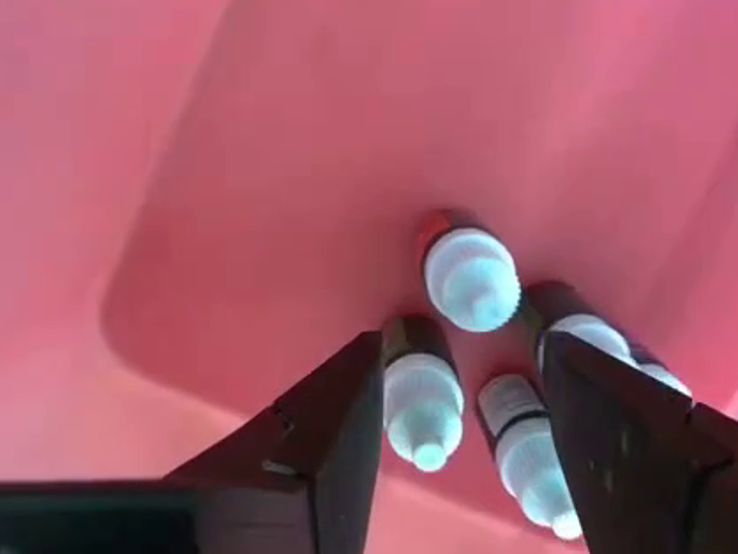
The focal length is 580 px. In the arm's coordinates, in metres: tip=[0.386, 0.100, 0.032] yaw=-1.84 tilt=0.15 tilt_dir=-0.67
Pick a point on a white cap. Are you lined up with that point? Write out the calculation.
White cap: pixel (472, 284)
Where the gripper would land: (454, 308)
Offset right in the image ≈ -0.002 m
Offset up in the image ≈ 0.017 m
Image right, in the arm's axes = (cos(yaw), sin(yaw)) = (cos(-1.84), sin(-1.84)) = (-0.266, -0.964)
Image up, in the arm's axes = (-sin(yaw), cos(yaw)) = (0.964, -0.266)
Move = offset right × image right + offset up × image up = -0.002 × (-0.266, -0.964) + 0.017 × (0.964, -0.266) = (0.017, -0.003) m
Goal = tip + move = (0.386, 0.100) + (0.017, -0.003) = (0.403, 0.097) m
Length of the move = √(0.017² + (-0.003)²) = 0.017 m
Lined up (within 0.02 m)? 0.017 < 0.02, so yes
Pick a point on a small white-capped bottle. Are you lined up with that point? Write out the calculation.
Small white-capped bottle: pixel (512, 408)
Where the gripper would land: (454, 308)
Offset right in the image ≈ 0.013 m
Offset up in the image ≈ -0.020 m
Image right, in the arm's axes = (cos(yaw), sin(yaw)) = (cos(-1.84), sin(-1.84)) = (-0.266, -0.964)
Image up, in the arm's axes = (-sin(yaw), cos(yaw)) = (0.964, -0.266)
Move = offset right × image right + offset up × image up = 0.013 × (-0.266, -0.964) + (-0.020) × (0.964, -0.266) = (-0.023, -0.007) m
Goal = tip + move = (0.386, 0.100) + (-0.023, -0.007) = (0.363, 0.093) m
Length of the move = √((-0.023)² + (-0.007)²) = 0.024 m
Lined up (within 0.02 m)? 0.024 ≥ 0.02, so no
